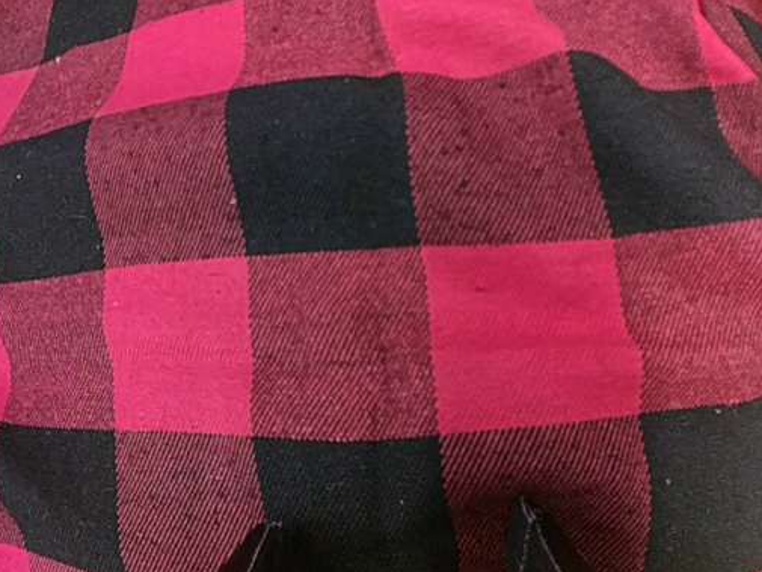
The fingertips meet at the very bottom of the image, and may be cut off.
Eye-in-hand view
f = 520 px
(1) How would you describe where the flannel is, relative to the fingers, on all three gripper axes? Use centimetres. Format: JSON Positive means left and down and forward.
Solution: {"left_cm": 0.7, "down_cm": -5.1, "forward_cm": 3.6}
